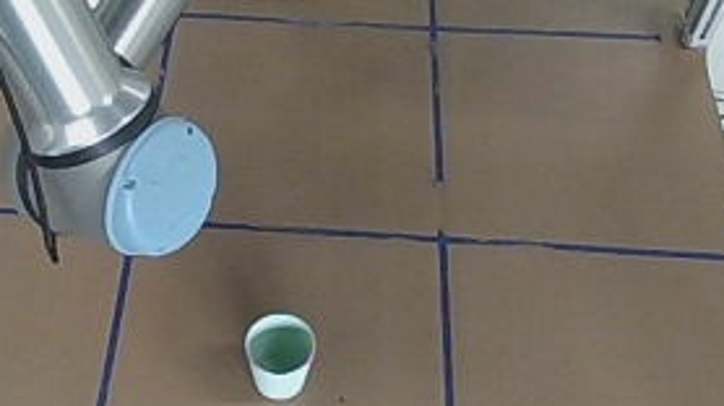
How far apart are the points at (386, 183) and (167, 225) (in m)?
0.56
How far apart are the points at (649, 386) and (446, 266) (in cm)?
27.5
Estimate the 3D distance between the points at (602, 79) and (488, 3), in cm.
22.0
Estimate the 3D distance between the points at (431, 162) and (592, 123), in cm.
24.6
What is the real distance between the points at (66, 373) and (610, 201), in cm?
73.6
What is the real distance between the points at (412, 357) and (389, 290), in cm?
9.7
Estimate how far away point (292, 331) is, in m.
1.09
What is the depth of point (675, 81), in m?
1.40
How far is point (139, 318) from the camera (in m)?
1.16
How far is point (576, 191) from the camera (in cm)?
128.4
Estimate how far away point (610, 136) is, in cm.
134.2
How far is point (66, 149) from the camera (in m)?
0.76
